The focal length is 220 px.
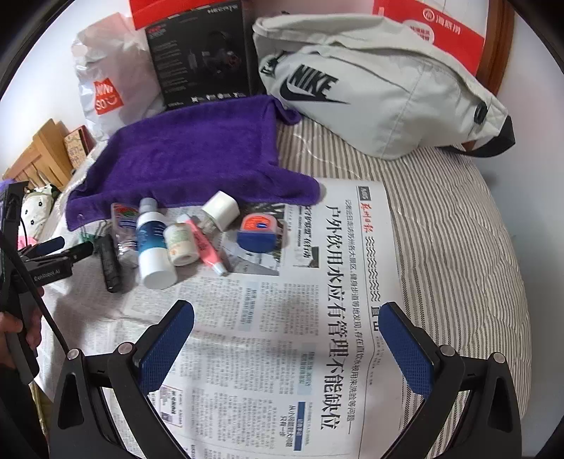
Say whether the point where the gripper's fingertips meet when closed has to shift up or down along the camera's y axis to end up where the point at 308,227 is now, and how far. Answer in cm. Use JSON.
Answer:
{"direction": "up", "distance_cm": 5.0}

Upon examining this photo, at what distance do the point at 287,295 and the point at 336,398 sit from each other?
100 mm

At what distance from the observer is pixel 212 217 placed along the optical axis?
0.202 meters

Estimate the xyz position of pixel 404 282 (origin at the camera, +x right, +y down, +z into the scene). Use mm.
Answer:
(116, 41, 187)

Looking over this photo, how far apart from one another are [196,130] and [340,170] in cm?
25.4

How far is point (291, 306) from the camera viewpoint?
17.9 cm

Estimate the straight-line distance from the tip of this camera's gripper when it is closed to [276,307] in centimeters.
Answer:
5.4

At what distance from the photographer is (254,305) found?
18.0 cm

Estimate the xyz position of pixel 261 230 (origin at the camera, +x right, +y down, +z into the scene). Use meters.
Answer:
(-0.023, -0.010, 0.197)

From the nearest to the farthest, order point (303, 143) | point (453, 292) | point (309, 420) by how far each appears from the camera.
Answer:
point (309, 420)
point (453, 292)
point (303, 143)

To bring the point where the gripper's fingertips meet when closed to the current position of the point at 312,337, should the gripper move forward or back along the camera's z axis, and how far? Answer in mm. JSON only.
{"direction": "forward", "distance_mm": 28}

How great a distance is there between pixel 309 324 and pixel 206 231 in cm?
14.2

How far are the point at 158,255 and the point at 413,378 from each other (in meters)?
0.204

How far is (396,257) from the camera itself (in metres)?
0.199

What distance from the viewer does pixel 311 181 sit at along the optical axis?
21.9 cm

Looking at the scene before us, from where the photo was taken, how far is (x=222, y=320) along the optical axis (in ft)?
0.559

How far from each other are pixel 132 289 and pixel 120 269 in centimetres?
2.7

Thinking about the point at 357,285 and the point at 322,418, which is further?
the point at 357,285

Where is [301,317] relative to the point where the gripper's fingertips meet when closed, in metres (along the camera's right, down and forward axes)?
(0.011, 0.027, 0.043)

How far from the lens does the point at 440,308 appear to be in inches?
6.77

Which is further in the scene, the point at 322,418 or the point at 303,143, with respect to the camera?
the point at 303,143

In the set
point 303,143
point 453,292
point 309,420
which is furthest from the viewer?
point 303,143

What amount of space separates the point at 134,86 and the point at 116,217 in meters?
0.338

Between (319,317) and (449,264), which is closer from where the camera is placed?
(319,317)

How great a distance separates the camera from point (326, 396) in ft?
0.454

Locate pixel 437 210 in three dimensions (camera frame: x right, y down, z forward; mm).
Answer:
(201, -40, 235)

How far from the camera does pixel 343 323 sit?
6.53 inches
